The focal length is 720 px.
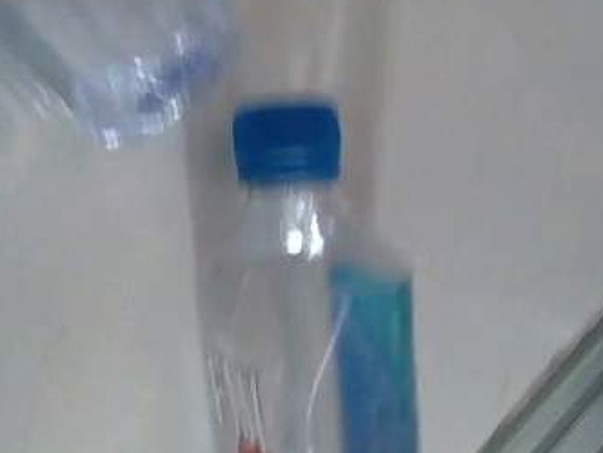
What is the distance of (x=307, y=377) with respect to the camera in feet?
0.64

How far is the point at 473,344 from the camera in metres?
0.28

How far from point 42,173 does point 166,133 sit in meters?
0.04

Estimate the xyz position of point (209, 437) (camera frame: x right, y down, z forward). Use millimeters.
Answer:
(-29, 67, 227)

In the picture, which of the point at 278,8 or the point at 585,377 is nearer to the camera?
the point at 278,8

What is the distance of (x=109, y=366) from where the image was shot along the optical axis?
210mm

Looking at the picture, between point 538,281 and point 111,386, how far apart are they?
177 mm

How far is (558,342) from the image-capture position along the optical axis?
303mm

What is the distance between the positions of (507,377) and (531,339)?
0.063ft

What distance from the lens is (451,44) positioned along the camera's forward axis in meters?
0.27

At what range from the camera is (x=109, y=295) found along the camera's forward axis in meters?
0.21

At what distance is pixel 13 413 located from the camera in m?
0.20

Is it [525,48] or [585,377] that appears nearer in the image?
[525,48]

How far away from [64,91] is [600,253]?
0.787ft

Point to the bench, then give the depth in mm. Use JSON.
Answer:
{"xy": [531, 20], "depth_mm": 284}

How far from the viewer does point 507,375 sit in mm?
290

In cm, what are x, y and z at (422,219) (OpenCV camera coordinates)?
(4.4, -0.3, 26.3)

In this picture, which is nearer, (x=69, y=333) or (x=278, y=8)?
(x=69, y=333)

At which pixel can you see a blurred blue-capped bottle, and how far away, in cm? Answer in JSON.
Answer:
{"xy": [304, 384], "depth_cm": 19.3}
